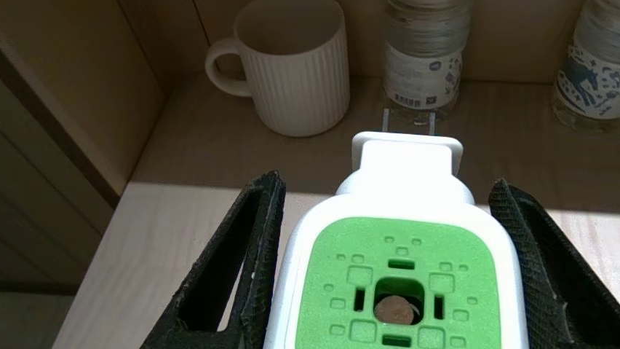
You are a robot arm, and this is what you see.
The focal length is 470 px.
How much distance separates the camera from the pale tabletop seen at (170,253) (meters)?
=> 0.388
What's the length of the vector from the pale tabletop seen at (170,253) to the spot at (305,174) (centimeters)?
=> 13.1
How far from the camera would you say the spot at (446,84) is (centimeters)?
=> 39.9
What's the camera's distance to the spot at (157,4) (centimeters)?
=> 44.7
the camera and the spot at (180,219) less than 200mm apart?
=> nope
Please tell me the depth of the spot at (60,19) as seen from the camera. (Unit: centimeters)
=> 35.1
